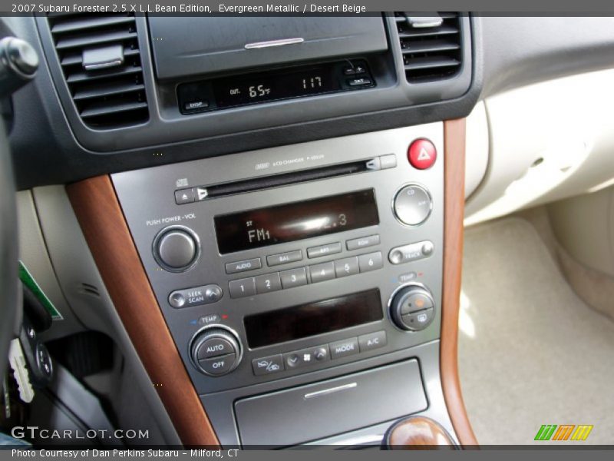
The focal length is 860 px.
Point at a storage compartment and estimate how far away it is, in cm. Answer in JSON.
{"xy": [257, 41], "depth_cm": 62.1}
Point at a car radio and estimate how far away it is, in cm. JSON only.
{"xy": [294, 253], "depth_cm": 68.2}
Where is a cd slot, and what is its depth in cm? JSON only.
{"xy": [295, 178], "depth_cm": 67.5}
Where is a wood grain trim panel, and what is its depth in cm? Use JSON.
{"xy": [453, 275], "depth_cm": 72.8}
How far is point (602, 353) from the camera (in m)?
1.060
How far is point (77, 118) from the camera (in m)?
0.614
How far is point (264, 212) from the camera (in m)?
0.673
